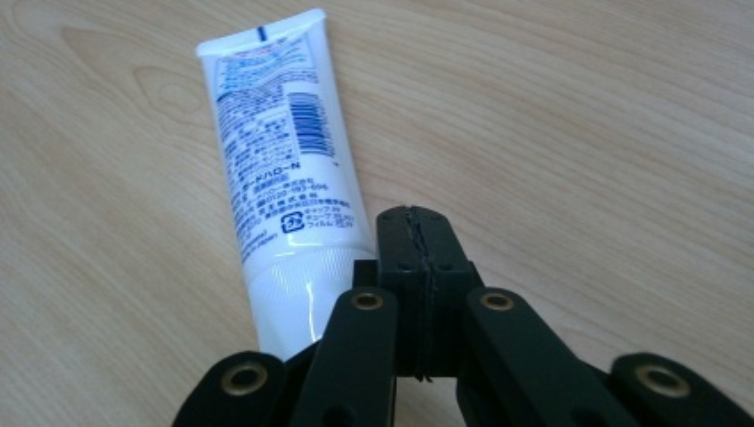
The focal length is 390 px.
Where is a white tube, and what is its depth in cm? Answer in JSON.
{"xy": [303, 226], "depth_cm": 12.8}
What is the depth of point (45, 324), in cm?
13.7
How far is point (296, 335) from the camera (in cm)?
9.8
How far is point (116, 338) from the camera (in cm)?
13.3
